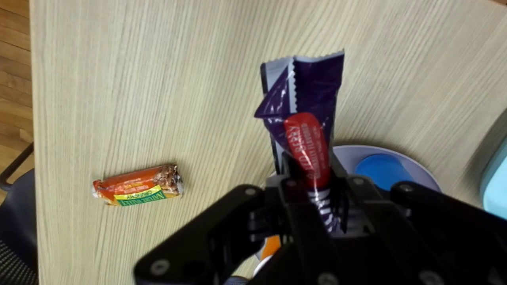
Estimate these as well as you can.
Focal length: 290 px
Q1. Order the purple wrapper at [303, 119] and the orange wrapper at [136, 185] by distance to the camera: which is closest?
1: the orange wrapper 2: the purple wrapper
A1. 2

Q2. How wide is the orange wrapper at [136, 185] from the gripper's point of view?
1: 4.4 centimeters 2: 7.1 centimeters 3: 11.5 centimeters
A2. 1

